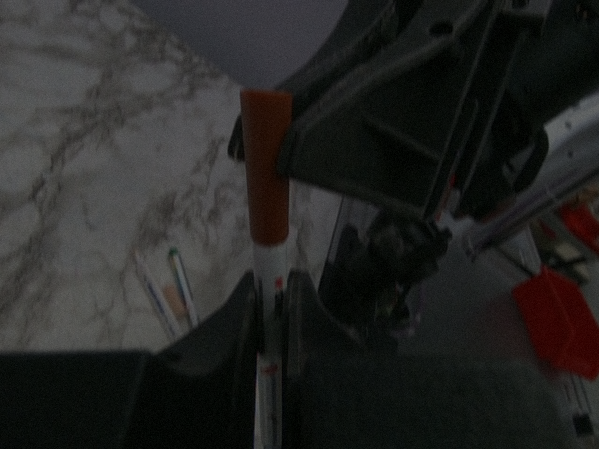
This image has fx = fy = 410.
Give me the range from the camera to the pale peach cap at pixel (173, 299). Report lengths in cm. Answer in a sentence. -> The camera is separated from the pale peach cap at pixel (173, 299) by 37.7 centimeters.
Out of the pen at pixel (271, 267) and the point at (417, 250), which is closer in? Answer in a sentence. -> Of the pen at pixel (271, 267) and the point at (417, 250), the lower depth value goes to the pen at pixel (271, 267).
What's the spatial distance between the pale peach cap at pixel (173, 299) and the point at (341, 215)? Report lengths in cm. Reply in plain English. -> Straight-line distance, the pale peach cap at pixel (173, 299) to the point at (341, 215): 31.8 centimeters.
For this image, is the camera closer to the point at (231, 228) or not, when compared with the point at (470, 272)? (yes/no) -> Yes.
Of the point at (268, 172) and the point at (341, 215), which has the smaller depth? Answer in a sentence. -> In the depth comparison of the point at (268, 172) and the point at (341, 215), the closer one is the point at (268, 172).
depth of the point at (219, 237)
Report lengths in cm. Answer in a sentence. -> The z-distance from the camera to the point at (219, 237) is 46.3 centimeters.
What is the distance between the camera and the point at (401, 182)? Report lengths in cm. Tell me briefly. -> The point at (401, 182) sits 15.2 centimeters from the camera.
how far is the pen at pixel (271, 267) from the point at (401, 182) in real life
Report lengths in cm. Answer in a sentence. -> As the crow flies, the point at (401, 182) to the pen at pixel (271, 267) is 6.6 centimeters.
